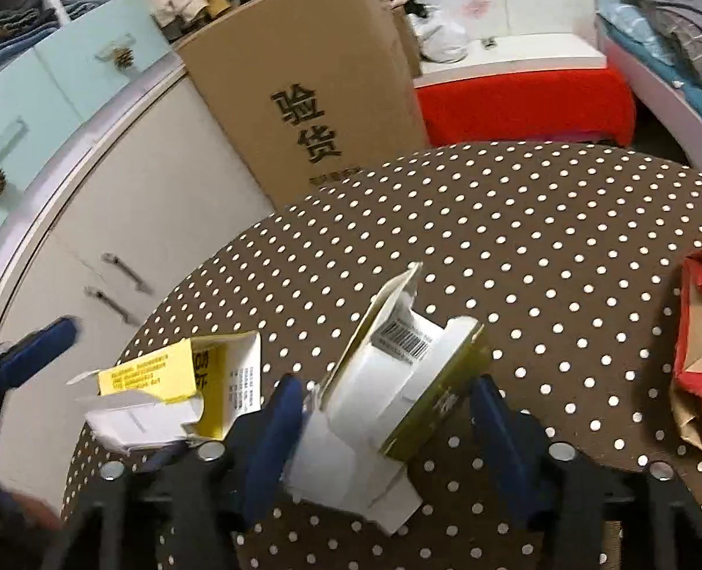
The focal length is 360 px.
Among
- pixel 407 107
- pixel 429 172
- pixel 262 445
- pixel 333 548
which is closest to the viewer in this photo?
pixel 262 445

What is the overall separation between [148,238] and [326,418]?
678 mm

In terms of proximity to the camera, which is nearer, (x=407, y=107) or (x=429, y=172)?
(x=429, y=172)

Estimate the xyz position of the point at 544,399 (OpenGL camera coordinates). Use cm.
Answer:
(6.8, -4.1, -11.0)

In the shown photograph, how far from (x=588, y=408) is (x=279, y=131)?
0.876 meters

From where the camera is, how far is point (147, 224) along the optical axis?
0.626 metres

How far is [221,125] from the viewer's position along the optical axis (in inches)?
32.08

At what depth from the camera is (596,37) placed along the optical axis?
0.918 metres

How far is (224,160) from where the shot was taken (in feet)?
2.805

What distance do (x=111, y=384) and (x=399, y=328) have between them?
0.437 ft

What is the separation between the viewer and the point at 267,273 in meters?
0.201

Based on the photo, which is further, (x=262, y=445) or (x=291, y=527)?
(x=291, y=527)

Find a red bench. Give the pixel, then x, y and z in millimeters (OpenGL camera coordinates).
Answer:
[526,103], at (554, 600, -958)

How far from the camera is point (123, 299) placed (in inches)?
22.08

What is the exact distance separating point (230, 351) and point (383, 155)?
78.9 centimetres

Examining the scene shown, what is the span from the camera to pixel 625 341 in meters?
0.107

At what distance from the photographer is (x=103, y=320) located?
51.5 cm

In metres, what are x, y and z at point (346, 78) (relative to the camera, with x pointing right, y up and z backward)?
(-0.021, 0.453, -0.698)

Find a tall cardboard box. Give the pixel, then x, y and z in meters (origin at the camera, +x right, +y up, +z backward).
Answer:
[311,85], at (-0.098, 0.444, -0.712)
